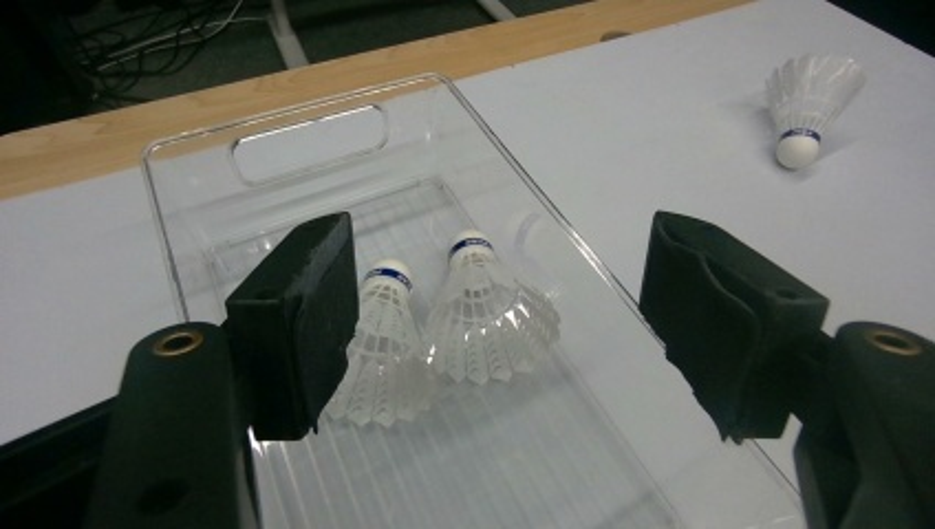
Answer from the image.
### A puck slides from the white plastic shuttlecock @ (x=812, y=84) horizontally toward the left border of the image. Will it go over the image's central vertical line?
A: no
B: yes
B

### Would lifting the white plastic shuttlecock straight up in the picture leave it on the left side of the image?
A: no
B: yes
A

